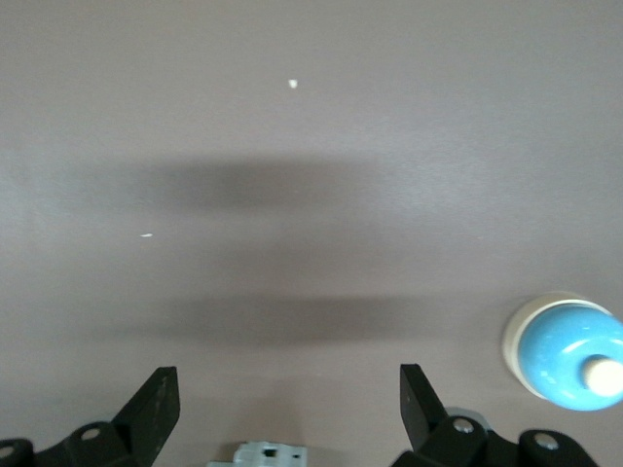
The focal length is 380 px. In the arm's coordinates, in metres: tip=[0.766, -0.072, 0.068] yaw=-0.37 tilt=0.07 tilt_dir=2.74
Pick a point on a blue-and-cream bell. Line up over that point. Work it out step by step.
Blue-and-cream bell: at (565, 353)
Spot straight below the gripper: (303, 317)
Gap right in the image ~ 0.142 m
Gap up in the image ~ -0.008 m
Image right, in the arm's axes = (cos(yaw), sin(yaw)) = (cos(-0.37), sin(-0.37)) = (0.932, -0.362)
Image up, in the arm's axes = (-sin(yaw), cos(yaw)) = (0.362, 0.932)
Move = gap right * image right + gap up * image up = 0.142 * (0.932, -0.362) + (-0.008) * (0.362, 0.932) = (0.129, -0.059) m
New position = tip + move = (0.766, -0.072) + (0.129, -0.059) = (0.895, -0.131) m
Length of the move = sqrt(0.129**2 + (-0.059)**2) = 0.142 m
Lined up already (within 0.02 m)? 0.142 >= 0.02, so no
